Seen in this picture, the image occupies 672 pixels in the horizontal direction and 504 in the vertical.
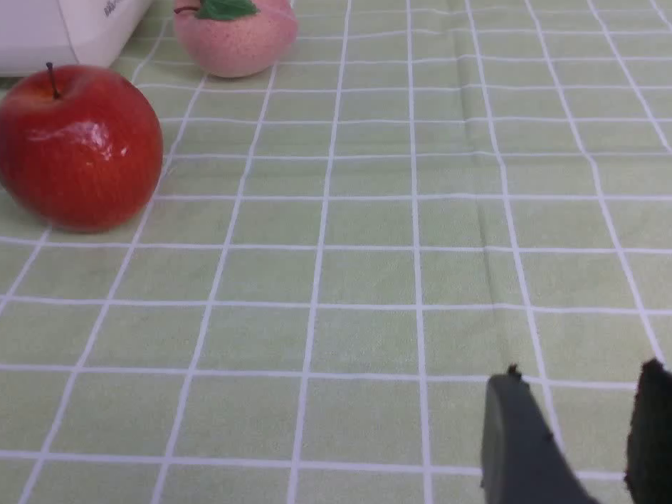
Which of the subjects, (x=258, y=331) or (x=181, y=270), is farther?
(x=181, y=270)

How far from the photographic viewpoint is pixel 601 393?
25.1 centimetres

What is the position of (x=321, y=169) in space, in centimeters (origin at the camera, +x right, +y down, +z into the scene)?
(-0.8, -4.7, 36.9)

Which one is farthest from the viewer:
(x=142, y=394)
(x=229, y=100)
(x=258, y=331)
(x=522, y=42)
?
(x=522, y=42)

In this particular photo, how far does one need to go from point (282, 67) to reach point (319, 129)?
8.5 centimetres

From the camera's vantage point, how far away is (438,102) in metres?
0.41

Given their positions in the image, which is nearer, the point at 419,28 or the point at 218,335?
the point at 218,335

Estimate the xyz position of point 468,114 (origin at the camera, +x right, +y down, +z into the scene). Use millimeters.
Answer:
(82, -85, 403)

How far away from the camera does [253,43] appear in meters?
0.41

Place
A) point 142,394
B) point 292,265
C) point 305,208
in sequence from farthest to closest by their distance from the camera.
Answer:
point 305,208 → point 292,265 → point 142,394

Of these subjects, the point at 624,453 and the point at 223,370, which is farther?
the point at 223,370

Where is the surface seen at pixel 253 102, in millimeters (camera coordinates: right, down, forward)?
(-55, -99, 428)

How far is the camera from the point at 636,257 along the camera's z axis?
0.30m

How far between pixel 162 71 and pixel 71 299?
0.22 m

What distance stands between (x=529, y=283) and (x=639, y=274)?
0.163 feet

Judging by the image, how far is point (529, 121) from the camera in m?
0.39

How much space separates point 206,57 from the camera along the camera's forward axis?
0.42m

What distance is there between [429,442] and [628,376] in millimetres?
85

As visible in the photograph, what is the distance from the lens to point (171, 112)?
0.42m

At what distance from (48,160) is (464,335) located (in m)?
0.20

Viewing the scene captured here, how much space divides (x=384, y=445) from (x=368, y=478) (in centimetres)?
1.4

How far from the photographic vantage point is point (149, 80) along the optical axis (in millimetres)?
452

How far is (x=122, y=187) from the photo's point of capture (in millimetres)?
310
